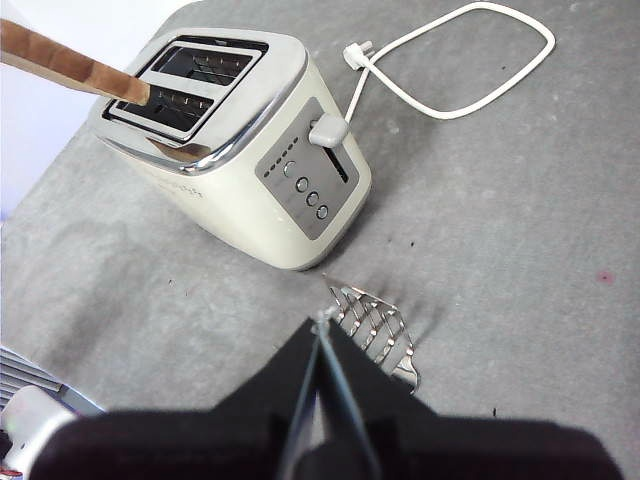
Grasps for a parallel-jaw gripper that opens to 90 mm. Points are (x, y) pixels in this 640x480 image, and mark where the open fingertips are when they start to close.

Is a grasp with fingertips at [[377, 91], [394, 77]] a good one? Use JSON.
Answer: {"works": true}

